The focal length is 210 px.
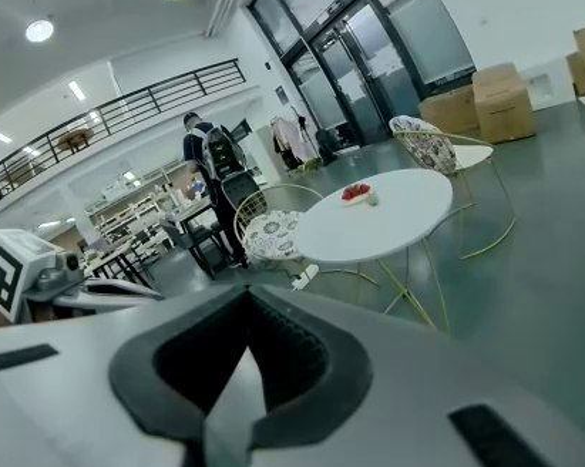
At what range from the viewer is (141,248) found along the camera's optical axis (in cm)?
355.6

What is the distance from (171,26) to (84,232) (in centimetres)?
537.1

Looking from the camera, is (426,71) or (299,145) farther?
(299,145)

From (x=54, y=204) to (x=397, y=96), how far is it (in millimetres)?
7079

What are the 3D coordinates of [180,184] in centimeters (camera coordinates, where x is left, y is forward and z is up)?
(244.1, 418.4, 101.0)

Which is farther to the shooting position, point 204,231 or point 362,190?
point 204,231

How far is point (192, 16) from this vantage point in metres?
3.361

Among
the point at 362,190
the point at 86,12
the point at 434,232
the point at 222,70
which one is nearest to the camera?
the point at 362,190

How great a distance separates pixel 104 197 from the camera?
11.072 ft

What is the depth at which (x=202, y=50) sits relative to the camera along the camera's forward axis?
399.3cm

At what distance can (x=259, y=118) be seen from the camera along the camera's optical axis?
5.345 meters

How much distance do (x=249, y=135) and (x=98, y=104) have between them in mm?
3846

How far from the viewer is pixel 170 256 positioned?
11.777 feet

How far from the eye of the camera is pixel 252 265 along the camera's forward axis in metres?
2.187

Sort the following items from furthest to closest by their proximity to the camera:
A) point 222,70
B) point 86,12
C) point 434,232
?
point 222,70, point 86,12, point 434,232

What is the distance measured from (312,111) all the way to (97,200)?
529.1 cm

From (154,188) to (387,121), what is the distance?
5.058m

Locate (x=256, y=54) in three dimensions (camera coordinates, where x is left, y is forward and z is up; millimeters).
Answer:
(728, 4066, 4326)

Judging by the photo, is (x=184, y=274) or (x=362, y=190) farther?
(x=184, y=274)

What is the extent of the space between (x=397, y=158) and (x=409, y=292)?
2508 mm

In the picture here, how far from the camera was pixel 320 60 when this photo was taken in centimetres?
359.1

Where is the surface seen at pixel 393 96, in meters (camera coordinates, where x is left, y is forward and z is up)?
(-1.922, 3.275, 2.338)

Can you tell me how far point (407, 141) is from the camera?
1.009 metres
